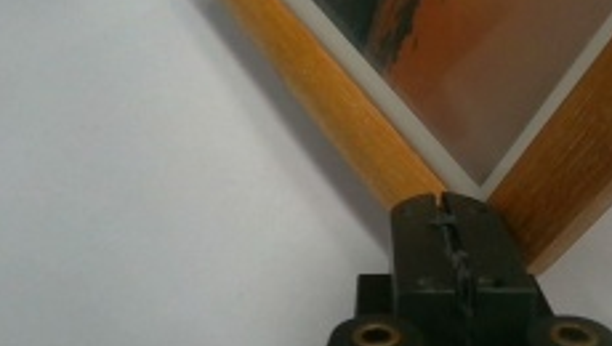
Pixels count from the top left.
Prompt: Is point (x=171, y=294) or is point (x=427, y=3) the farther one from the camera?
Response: point (x=171, y=294)

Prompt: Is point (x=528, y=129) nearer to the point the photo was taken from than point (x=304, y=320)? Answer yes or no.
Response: yes

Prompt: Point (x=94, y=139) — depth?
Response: 147 mm

